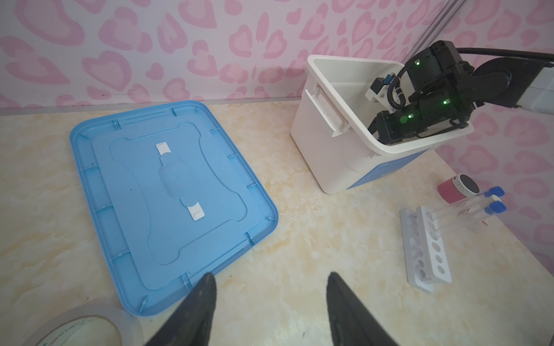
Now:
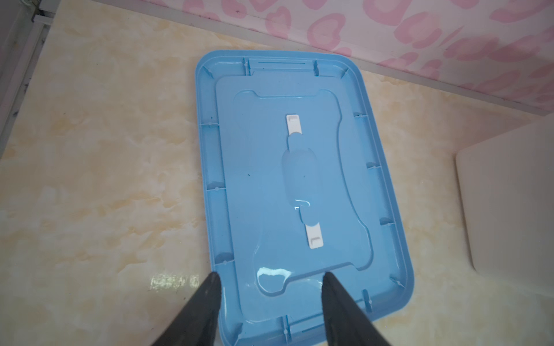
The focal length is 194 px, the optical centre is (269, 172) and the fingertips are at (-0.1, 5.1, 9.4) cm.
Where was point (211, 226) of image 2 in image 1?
[103, 236]
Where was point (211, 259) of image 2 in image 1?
[107, 259]
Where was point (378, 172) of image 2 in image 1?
[237, 158]
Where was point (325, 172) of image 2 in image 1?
[196, 170]
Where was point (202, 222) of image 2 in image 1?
[95, 236]
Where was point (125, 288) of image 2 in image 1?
[23, 312]
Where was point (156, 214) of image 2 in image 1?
[48, 245]
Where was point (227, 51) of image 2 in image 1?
[96, 119]
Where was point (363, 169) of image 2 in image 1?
[225, 160]
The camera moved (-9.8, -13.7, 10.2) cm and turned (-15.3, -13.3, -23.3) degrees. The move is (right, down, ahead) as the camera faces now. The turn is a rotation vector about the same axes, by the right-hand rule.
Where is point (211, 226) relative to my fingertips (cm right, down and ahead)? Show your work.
Match in image 1: (103, 236)
Lens distortion: small
With the camera's turn undone = (103, 236) rotated by (15.3, 13.3, 23.3) degrees = (169, 127)
Disparity in y = 127 - 226 = -99 px
Pixels from centre = 127 - 172 = -45 px
Depth = (focal length * move down - pixels from centre * move ahead) / disparity = (194 * (-13.7) - (-45) * 10.2) / (-99) = (-2657.8 - (-459)) / (-99) = -2198.8 / (-99) = 22.2 cm
Right of the camera: about -6.7 cm
Down from the camera: about 5.7 cm
From the fingertips = (right, down, depth) - fingertips = (-6.7, 5.7, 22.2) - (-0.1, 5.1, 9.4) = (-6.6, 0.6, 12.8) cm
Would closing now pinch that exact spot? no
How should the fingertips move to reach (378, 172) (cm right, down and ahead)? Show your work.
Match in image 1: (237, 158)
Lens distortion: small
With the camera's turn undone = (237, 158) rotated by (15.3, 13.3, 23.3) degrees = (300, 102)
Disparity in x = 300 - 378 = -78 px
Pixels from centre = 300 - 269 = 31 px
Depth = (focal length * move right - pixels from centre * move ahead) / disparity = (194 * (-9.8) - 31 * 10.2) / (-78) = (-1901.2 - 316.2) / (-78) = -2217.4 / (-78) = 28.4 cm
Right of the camera = (x - centre x) * depth / focal length = (378 - 269) * 28.4 / 194 = 16.0 cm
Down from the camera = (y - centre y) * depth / focal length = (172 - 172) * 28.4 / 194 = 0.0 cm
From the fingertips = (right, down, depth) - fingertips = (16.0, 0.0, 28.4) - (-0.1, 5.1, 9.4) = (16.1, -5.1, 19.0) cm
Would closing now pinch that exact spot? no
